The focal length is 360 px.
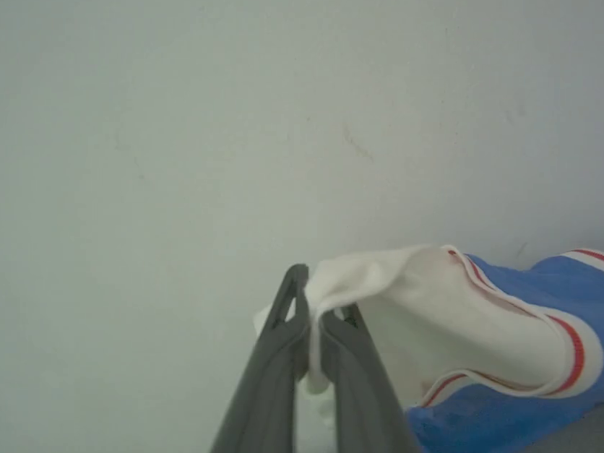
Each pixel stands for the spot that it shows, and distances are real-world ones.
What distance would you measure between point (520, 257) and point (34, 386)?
39.9 cm

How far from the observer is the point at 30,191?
218mm

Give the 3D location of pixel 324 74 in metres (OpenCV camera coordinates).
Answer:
(0.012, -0.083, 0.193)

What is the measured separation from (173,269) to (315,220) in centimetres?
10.2

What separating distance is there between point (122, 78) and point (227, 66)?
0.06 m

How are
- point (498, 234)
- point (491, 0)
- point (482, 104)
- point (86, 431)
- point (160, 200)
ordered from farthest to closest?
1. point (86, 431)
2. point (498, 234)
3. point (160, 200)
4. point (482, 104)
5. point (491, 0)

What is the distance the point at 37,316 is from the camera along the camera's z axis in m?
0.26

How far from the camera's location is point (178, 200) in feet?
0.74

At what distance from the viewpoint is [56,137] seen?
20.4 cm

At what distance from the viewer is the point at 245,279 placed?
0.835 feet

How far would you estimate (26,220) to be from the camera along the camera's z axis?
227 millimetres

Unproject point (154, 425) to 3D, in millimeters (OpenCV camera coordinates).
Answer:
(-132, 179, 326)

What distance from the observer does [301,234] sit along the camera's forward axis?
240mm

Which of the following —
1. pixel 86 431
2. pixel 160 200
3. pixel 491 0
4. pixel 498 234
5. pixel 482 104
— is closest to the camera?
pixel 491 0

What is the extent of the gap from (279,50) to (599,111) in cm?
20.0

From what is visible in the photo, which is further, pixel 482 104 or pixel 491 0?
pixel 482 104

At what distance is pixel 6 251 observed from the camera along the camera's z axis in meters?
0.24

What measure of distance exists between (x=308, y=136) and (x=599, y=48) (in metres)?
0.18

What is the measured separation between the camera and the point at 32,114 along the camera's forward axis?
19.8 cm

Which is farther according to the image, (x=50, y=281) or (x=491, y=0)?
(x=50, y=281)

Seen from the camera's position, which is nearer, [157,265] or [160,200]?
[160,200]

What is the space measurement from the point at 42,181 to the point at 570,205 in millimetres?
342

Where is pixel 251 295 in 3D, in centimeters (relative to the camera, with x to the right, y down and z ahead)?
(-3.6, 5.0, 26.2)
